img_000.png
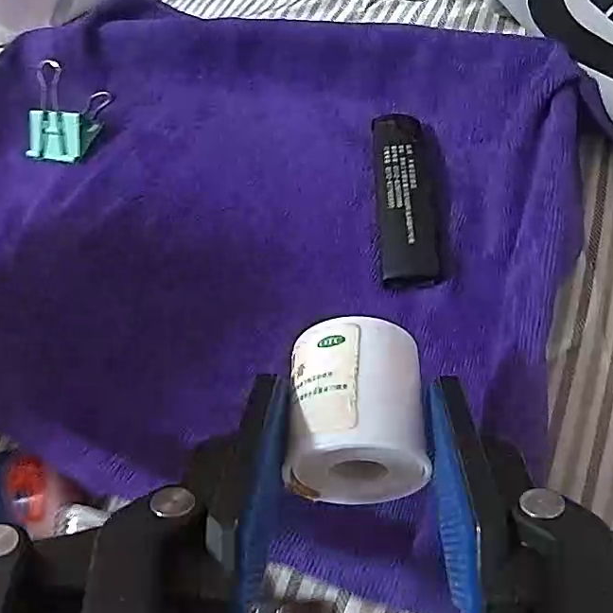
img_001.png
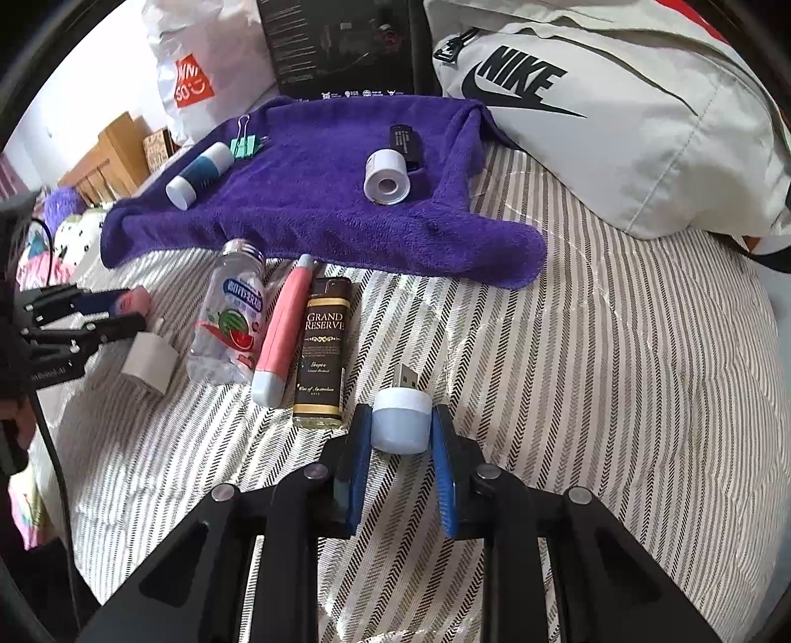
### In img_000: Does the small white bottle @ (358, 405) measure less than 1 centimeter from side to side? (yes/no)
No

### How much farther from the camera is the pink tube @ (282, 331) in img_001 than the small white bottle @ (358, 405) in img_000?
3.5 centimeters

